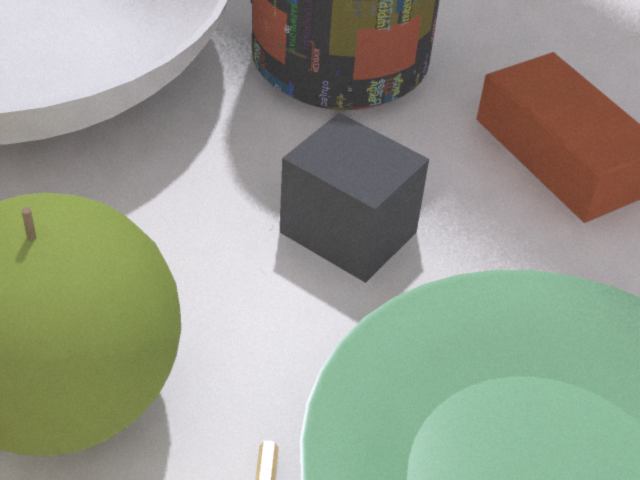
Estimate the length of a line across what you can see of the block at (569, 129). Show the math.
True size: about 4.2 cm
Opposite edges: (530, 171), (604, 94)
Size in pixels = sqrt((604 - 530)^2 + (171 - 94)^2) = 107 px
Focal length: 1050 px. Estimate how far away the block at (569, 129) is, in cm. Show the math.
Distance from the camera = focal length * true size / size in pixels = 1050 * 4.2 / 107 = 41.2 cm
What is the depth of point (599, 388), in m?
0.342
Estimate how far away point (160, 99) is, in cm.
44.2
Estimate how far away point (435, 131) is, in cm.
43.8
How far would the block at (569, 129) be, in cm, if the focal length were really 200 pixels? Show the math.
Distance from the camera = focal length * true size / size in pixels = 200 * 4.2 / 107 = 7.9 cm
